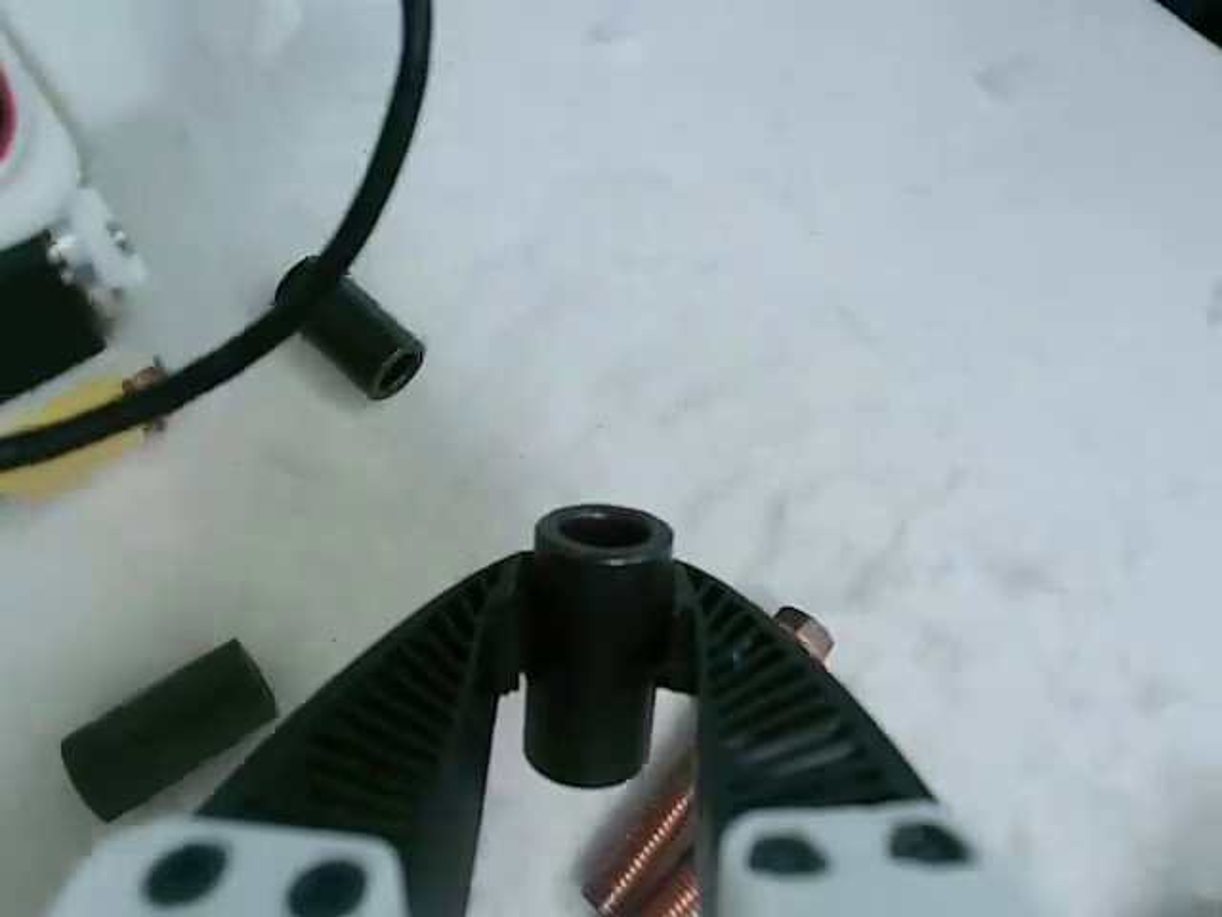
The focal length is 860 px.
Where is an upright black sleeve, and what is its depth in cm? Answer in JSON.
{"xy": [596, 640], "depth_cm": 12.4}
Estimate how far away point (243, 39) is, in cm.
25.6
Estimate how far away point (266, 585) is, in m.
0.194
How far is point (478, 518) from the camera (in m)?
0.208
